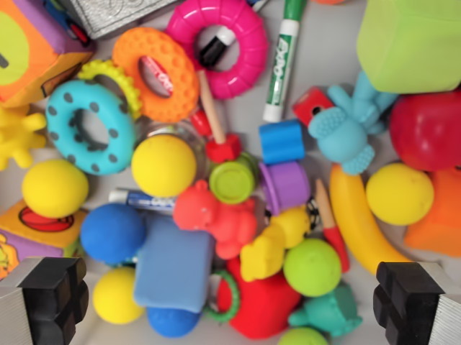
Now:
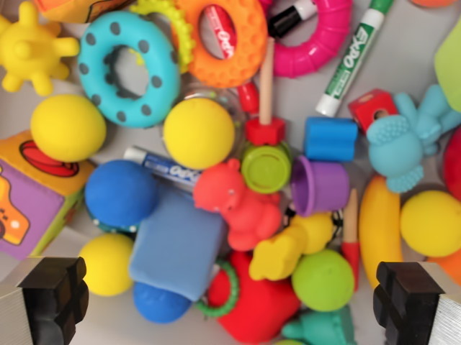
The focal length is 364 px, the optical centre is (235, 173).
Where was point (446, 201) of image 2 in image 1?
[400, 172]
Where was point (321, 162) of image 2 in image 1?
[277, 165]
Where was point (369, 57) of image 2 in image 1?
[297, 61]
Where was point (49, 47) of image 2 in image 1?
[20, 127]
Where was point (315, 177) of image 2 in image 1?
[273, 180]
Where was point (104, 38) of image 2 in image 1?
[62, 107]
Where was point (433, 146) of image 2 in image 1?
[377, 125]
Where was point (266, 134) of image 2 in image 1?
[223, 152]
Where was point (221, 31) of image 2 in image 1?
[160, 73]
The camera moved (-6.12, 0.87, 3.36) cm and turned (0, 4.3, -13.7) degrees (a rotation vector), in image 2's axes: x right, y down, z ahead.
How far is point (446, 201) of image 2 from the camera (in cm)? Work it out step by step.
Match in image 1: (400, 172)
Lens distortion: small
With the camera's turn undone = (400, 172) rotated by (0, -4.3, 13.7) degrees = (364, 207)
Shift in x = 364 - 446 = -82 px
Pixels from centre = 364 - 235 = 129 px
Depth = (focal length · move right - pixels from centre · move ahead) / shift = (364 · (-6.12) - 129 · 3.36) / (-82) = (-2227.68 - 433.44) / (-82) = -2661.12 / (-82) = 32.5 cm
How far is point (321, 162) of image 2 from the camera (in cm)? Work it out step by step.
Match in image 1: (277, 165)
Lens distortion: small
With the camera's turn undone = (277, 165) rotated by (0, -4.3, 13.7) degrees = (250, 172)
Shift in x = 250 - 321 = -71 px
Pixels from centre = 250 - 235 = 15 px
Depth = (focal length · move right - pixels from centre · move ahead) / shift = (364 · (-6.12) - 15 · 3.36) / (-71) = (-2227.68 - 50.4) / (-71) = -2278.08 / (-71) = 32.1 cm
